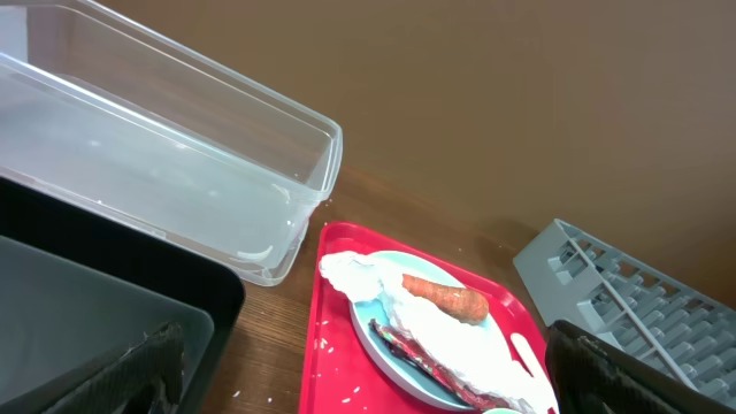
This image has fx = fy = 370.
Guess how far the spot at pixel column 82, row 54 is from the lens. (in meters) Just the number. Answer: 0.397
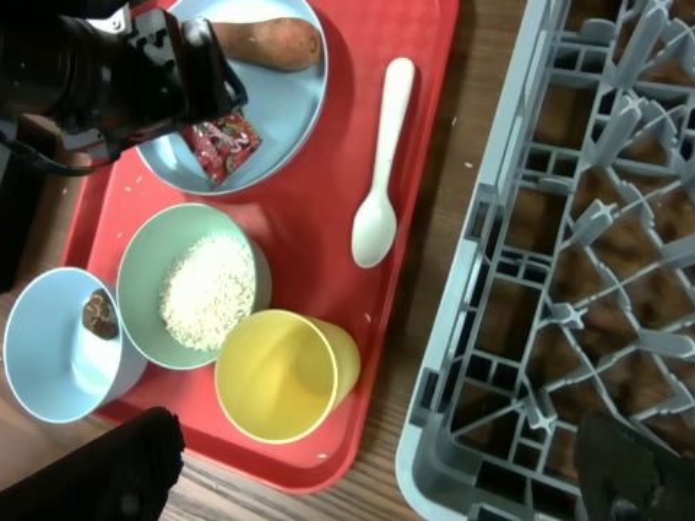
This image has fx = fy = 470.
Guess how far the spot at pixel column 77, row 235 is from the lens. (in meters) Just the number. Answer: 0.431
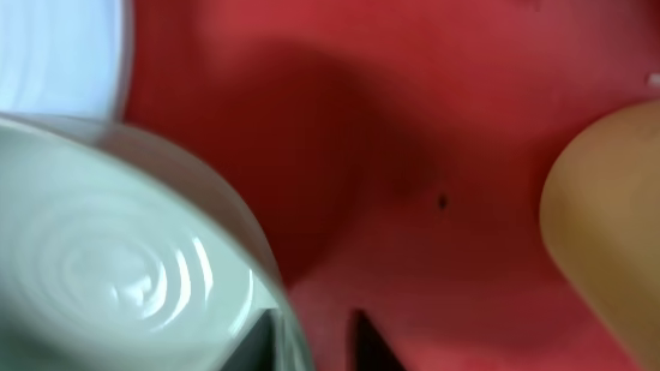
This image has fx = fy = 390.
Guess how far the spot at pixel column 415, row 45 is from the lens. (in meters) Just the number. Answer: 0.112
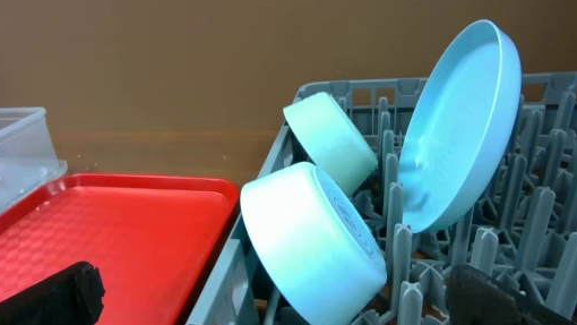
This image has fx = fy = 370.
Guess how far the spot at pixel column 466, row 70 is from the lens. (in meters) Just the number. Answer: 0.345
